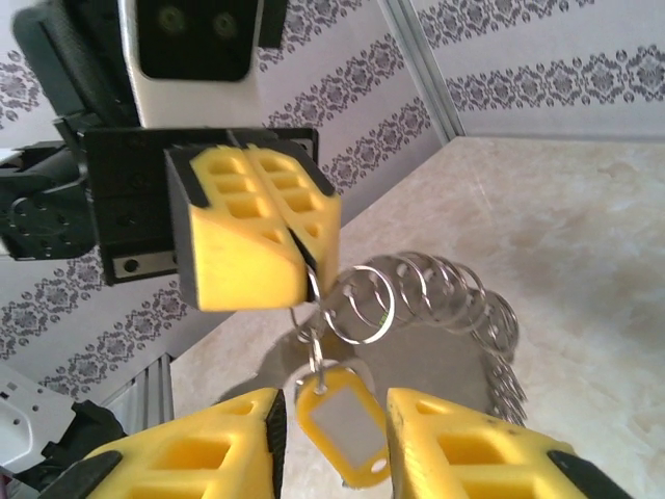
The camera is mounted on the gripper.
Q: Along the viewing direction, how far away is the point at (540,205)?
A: approx. 52.3cm
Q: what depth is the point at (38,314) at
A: approx. 66.7cm
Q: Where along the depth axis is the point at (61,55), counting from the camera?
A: approx. 19.8cm
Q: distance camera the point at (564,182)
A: approx. 53.4cm
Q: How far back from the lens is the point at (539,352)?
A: approx. 36.6cm
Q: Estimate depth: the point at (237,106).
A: approx. 17.1cm
